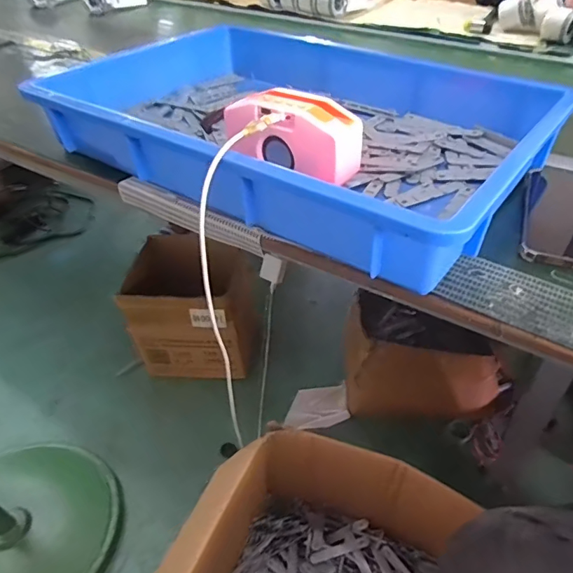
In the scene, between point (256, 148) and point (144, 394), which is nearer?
point (256, 148)

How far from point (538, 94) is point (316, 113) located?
0.30 m

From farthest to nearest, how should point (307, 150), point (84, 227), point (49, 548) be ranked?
1. point (84, 227)
2. point (49, 548)
3. point (307, 150)

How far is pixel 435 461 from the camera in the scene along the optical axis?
41.05 inches

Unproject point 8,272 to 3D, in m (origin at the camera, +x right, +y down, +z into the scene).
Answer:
(-0.993, -0.045, 1.731)

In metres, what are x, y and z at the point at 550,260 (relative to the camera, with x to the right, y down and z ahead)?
(0.246, -0.024, 0.418)

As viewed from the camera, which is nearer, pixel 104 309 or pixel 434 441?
pixel 434 441

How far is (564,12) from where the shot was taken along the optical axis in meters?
0.92

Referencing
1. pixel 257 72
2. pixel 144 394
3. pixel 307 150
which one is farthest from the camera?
pixel 144 394

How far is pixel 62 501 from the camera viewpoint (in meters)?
1.09

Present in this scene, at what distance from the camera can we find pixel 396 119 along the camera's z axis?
65.6 cm

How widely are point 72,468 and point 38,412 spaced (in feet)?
0.75

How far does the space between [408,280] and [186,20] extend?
1171 mm

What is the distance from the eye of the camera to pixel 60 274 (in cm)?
171.6

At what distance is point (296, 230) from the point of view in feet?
1.45

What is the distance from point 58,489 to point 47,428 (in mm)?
192

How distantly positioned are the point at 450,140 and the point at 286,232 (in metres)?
0.29

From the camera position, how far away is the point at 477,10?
117.1cm

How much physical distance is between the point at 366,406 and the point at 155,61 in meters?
0.83

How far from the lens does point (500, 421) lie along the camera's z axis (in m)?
1.07

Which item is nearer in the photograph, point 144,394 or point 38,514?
point 38,514

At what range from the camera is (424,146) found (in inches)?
22.76

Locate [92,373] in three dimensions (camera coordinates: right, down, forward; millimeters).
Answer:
(-589, 269, 1438)
